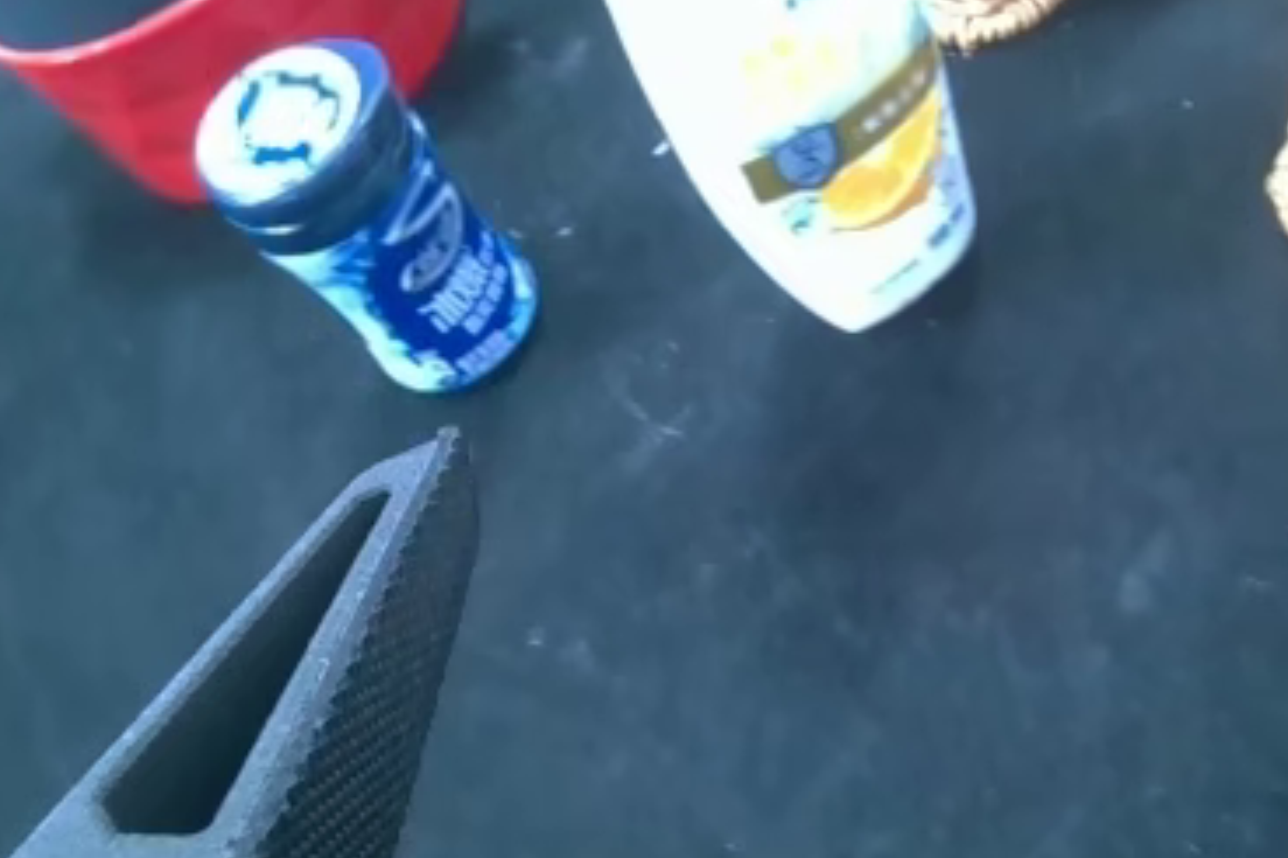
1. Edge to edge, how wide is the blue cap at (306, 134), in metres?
Approximately 0.05 metres
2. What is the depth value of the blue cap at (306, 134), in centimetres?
Approximately 25 centimetres
